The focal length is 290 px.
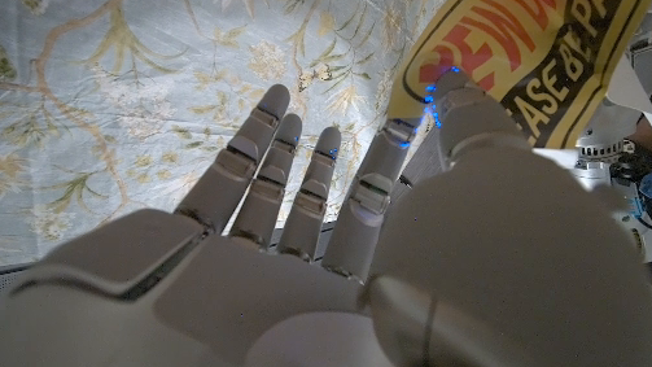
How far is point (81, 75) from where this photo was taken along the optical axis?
16.02 inches

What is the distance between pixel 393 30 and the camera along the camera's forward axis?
69.7cm

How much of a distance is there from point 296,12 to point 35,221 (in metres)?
0.611

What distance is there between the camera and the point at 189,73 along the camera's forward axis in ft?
1.613

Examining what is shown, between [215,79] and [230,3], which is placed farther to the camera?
[215,79]

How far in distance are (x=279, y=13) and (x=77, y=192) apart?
19.31 inches

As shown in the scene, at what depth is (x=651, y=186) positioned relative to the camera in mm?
297

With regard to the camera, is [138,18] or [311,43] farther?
[311,43]

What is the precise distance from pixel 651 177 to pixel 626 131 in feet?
0.165

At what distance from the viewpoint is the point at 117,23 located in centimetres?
39.0

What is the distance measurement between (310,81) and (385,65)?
8.48 inches

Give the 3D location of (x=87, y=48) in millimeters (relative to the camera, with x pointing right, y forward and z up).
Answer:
(-335, 390, 174)

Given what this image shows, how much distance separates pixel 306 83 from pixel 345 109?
0.148m

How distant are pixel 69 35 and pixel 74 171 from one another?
9.36 inches

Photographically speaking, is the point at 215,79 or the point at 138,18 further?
the point at 215,79

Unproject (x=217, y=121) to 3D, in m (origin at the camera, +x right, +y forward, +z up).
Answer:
(-0.230, 0.596, 0.120)

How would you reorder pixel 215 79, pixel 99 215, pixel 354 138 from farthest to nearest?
pixel 354 138, pixel 99 215, pixel 215 79

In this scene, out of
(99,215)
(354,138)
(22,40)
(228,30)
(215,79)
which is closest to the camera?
(22,40)

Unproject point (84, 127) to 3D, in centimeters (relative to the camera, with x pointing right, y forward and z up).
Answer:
(-40.2, 46.0, 8.5)

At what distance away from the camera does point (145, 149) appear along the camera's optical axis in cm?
55.0

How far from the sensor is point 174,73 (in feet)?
1.568

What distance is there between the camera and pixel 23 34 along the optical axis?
0.349 meters

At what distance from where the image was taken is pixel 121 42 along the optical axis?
406 millimetres
